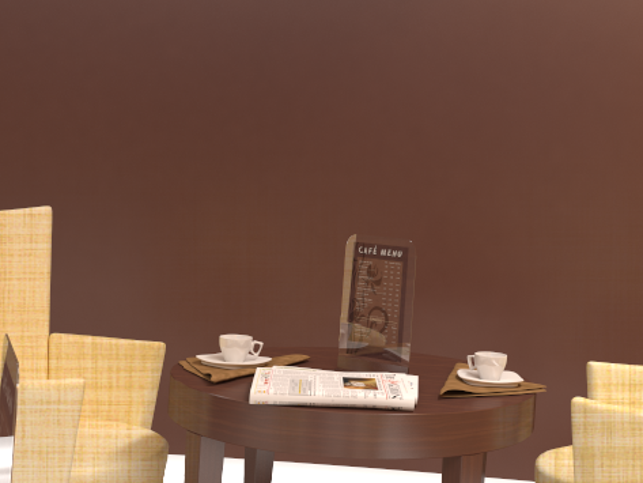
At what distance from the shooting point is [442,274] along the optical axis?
434 centimetres

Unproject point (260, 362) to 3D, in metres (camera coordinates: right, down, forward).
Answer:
(-0.14, 0.29, 2.94)

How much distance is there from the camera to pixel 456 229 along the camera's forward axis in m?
4.33

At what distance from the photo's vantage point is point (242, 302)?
446 centimetres

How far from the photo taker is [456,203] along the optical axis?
4.32 meters

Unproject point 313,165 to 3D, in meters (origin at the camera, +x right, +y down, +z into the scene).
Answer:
(-0.03, -0.28, 4.40)

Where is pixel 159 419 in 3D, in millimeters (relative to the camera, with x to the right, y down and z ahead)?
(-574, 636, 4509)

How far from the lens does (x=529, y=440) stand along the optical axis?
4.32 m

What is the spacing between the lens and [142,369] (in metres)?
3.32

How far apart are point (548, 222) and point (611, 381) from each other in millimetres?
1042

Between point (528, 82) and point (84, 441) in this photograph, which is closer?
point (84, 441)

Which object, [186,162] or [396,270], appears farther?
[186,162]

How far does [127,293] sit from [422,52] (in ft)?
4.51

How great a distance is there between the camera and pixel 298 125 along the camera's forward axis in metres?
4.40

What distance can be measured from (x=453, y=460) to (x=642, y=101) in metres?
2.03

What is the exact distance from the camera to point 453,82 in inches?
169

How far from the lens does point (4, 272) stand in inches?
131

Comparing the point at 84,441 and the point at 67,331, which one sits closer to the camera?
the point at 84,441

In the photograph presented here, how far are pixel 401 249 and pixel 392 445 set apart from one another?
1.86 feet

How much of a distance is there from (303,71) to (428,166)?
57cm

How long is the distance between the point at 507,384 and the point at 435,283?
1.53 meters
